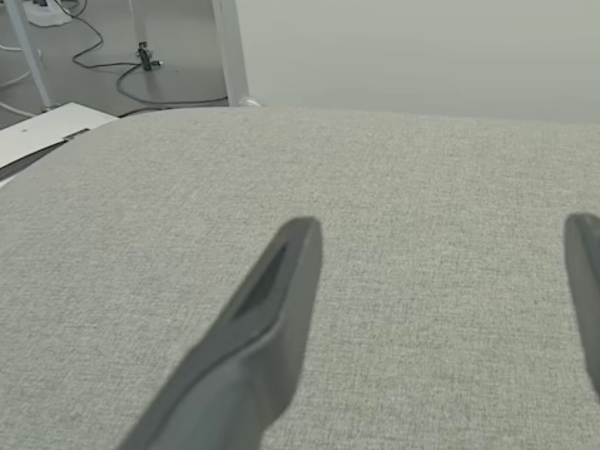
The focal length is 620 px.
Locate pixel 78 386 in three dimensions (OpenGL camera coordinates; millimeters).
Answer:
(-83, -62, -257)

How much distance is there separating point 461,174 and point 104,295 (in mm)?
202

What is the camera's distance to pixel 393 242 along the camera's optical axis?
0.30 meters

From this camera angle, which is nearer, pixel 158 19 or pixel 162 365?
pixel 162 365

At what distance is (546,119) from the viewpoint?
0.63 metres

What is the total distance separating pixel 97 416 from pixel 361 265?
12.5 centimetres

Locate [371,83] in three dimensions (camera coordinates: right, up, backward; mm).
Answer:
(80, 160, -680)

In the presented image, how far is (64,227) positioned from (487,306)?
22.7 cm

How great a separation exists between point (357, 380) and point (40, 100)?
122.6cm

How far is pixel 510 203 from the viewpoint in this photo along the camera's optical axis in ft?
1.07

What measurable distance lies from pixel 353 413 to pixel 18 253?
8.00 inches

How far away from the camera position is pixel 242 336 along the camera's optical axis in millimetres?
86

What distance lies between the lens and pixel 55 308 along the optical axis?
0.971ft

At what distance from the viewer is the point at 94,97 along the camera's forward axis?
1.32m

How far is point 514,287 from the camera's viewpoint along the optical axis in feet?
0.88

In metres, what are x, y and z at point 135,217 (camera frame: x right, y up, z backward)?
(-0.086, 0.005, -0.352)

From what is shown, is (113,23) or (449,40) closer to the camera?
(449,40)

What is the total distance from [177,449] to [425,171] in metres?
0.31

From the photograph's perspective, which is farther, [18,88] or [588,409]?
[18,88]

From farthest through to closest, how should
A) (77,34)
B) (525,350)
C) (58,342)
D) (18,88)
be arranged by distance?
(77,34), (18,88), (58,342), (525,350)

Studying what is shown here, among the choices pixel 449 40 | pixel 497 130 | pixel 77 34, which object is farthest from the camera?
pixel 77 34

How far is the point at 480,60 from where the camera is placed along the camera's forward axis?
623 mm

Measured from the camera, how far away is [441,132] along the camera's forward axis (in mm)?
412
